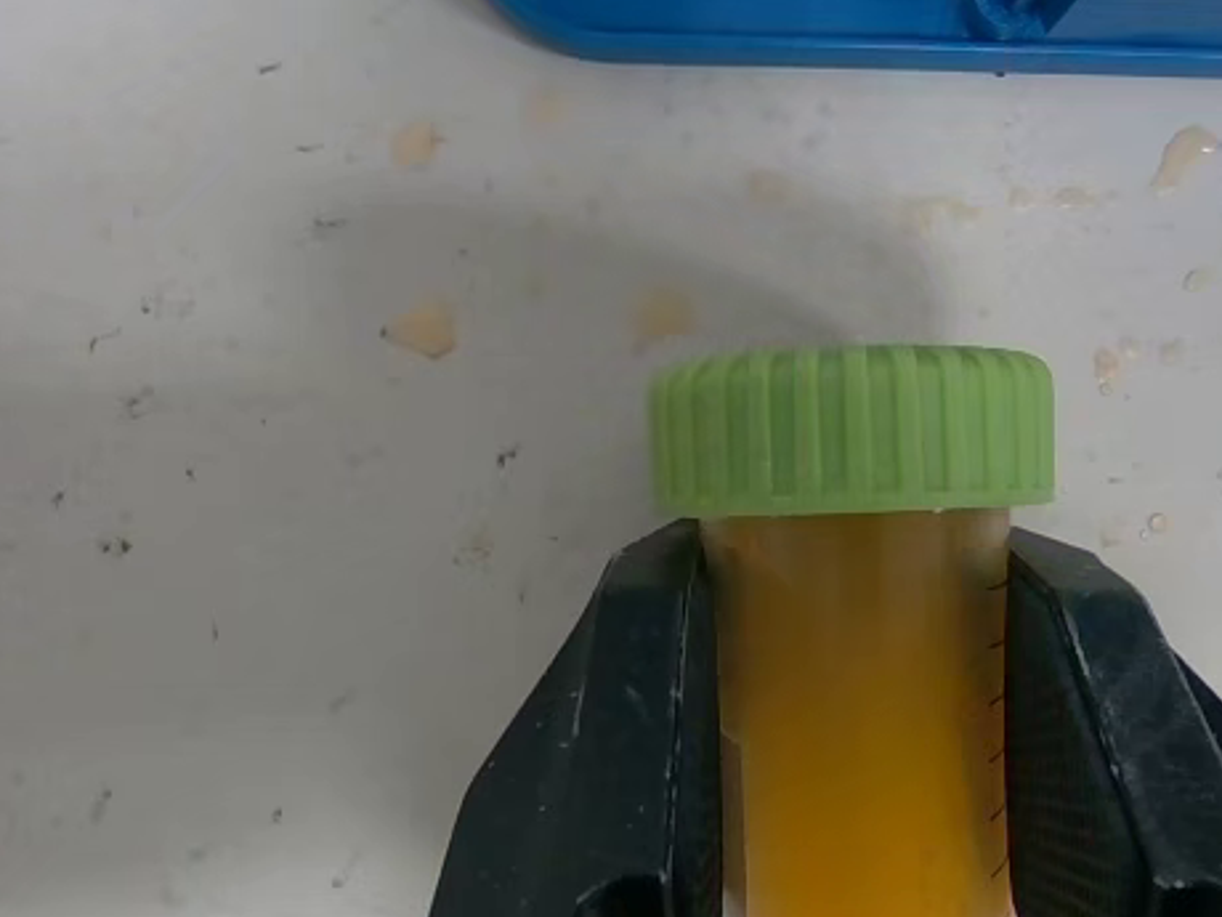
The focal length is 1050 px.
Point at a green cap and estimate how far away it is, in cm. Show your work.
Location: (798, 429)
Edges: (651, 437), (1052, 422)
Span in pixels = sqrt((1052 - 651)^2 + (437 - 422)^2) = 401 px
True span: about 3.3 cm
Depth = focal length * true span / span in pixels = 1050 * 3.3 / 401 = 8.6 cm
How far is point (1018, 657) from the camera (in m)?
0.085
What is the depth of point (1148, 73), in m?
0.114
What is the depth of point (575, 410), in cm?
10.7
